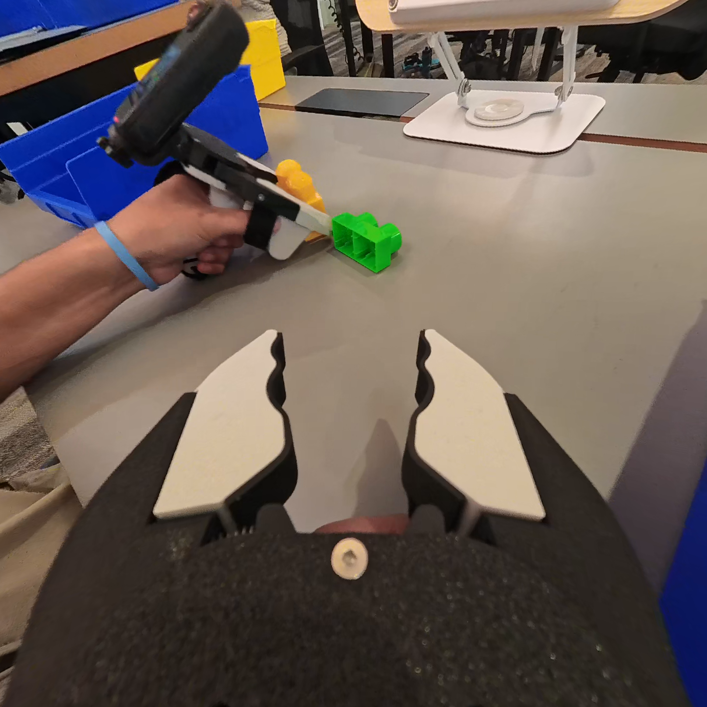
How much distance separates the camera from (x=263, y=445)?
0.240ft

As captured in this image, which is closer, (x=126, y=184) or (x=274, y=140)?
(x=126, y=184)

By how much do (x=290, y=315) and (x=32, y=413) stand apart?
163.8 cm

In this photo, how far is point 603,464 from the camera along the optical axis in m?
0.162

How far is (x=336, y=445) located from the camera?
19.3 cm

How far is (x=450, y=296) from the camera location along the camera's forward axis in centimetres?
24.9

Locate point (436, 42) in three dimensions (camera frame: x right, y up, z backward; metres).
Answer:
(0.100, 0.372, -0.356)

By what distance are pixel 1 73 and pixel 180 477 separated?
852 mm

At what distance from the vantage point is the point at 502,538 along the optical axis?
0.183ft

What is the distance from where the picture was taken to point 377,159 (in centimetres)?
40.9

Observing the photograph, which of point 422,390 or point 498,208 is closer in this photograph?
point 422,390

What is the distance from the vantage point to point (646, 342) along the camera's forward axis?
0.645 ft

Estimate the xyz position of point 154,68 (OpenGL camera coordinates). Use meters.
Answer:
(-0.139, 0.198, -0.206)

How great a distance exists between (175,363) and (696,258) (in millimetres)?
427

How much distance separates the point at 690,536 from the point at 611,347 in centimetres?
10.9

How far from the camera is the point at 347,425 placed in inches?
7.87

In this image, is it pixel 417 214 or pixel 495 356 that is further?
pixel 417 214

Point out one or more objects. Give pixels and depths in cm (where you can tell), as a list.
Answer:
- white stand (505, 122): 38.9 cm
- blue bin (76, 168): 29.9 cm
- grey table (497, 267): 25.8 cm
- blue band (126, 256)
- orange blocks (298, 183): 28.4 cm
